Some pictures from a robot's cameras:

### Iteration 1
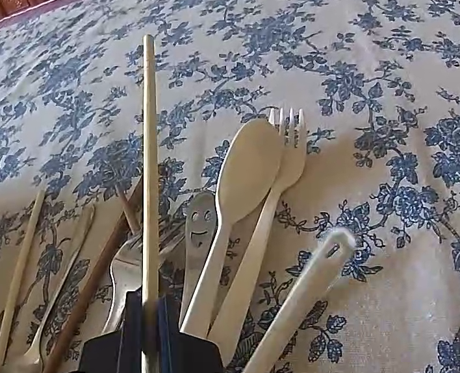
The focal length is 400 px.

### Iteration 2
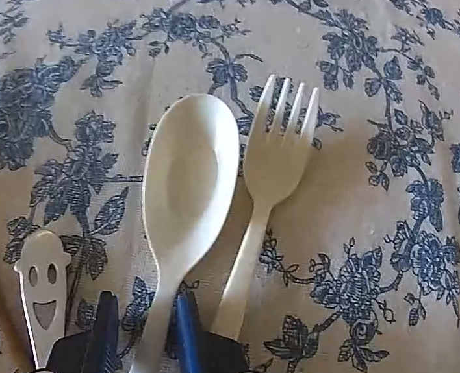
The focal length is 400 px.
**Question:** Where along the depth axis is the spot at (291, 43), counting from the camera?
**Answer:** 7.6 inches

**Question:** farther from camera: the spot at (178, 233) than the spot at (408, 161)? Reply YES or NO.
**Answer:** NO

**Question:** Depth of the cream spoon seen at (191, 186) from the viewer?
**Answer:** 5.5 inches

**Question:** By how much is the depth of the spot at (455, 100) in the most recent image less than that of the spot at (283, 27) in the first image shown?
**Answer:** 6.6 inches

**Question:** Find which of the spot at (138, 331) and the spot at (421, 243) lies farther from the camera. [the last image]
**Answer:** the spot at (421, 243)

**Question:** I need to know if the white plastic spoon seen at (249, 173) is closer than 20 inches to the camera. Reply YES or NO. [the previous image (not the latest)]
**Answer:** YES

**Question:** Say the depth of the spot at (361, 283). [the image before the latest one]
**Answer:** 6.8 inches

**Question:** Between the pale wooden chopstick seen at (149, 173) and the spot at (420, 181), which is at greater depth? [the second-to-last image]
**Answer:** the spot at (420, 181)

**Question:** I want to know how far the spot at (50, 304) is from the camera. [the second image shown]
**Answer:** 4.8 inches

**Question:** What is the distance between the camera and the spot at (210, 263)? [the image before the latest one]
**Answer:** 7.2 inches

